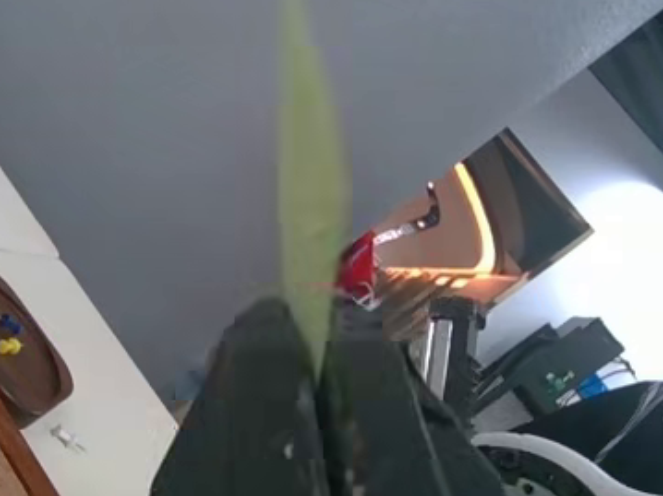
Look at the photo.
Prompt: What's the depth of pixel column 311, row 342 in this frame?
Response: 7.5 cm.

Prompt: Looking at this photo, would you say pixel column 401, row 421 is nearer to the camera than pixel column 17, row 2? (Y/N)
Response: Y.

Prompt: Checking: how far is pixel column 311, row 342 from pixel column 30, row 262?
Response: 51.8 cm.

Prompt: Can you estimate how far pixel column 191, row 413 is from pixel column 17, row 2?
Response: 85.9 cm.

